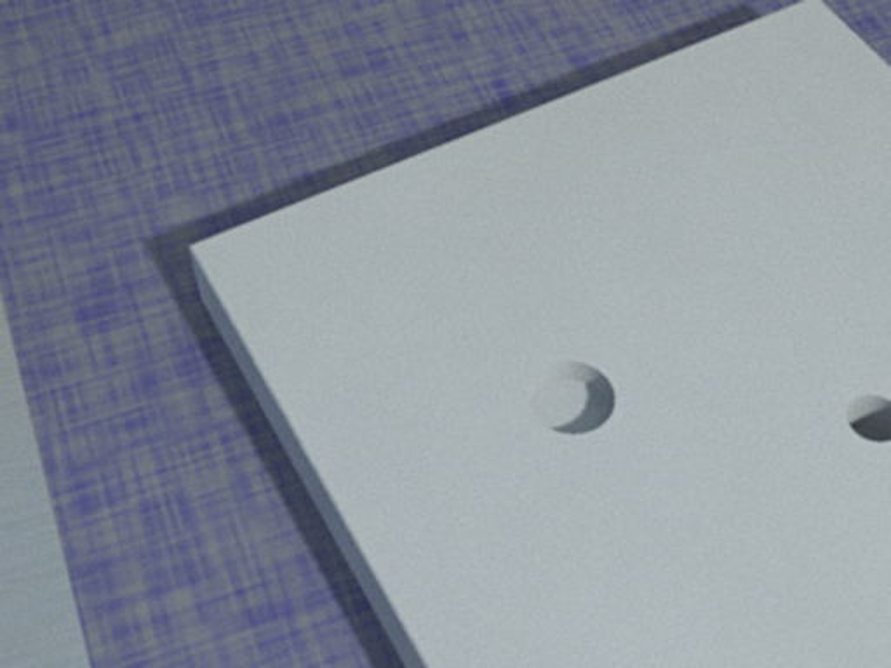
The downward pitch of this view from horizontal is 54°.
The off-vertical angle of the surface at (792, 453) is 90°.
